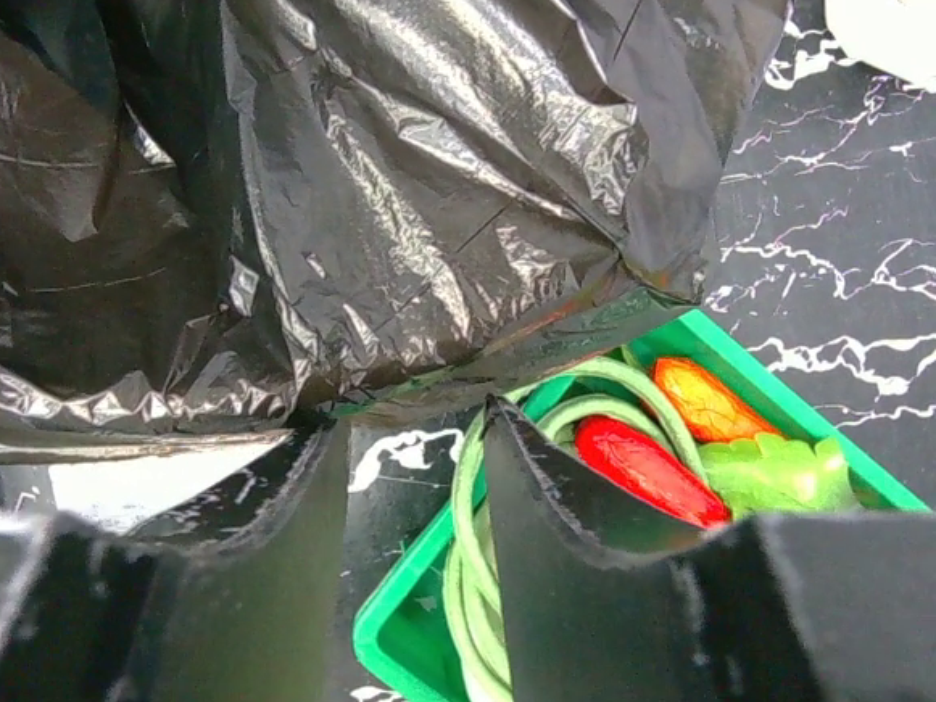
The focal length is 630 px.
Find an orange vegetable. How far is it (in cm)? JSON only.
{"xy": [719, 417], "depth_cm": 34.1}
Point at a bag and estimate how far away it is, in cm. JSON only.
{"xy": [232, 184], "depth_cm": 11.0}
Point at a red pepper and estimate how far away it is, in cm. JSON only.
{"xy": [616, 450], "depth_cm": 33.0}
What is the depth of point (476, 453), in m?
0.297
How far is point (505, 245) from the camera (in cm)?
10.3
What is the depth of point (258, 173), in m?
0.106
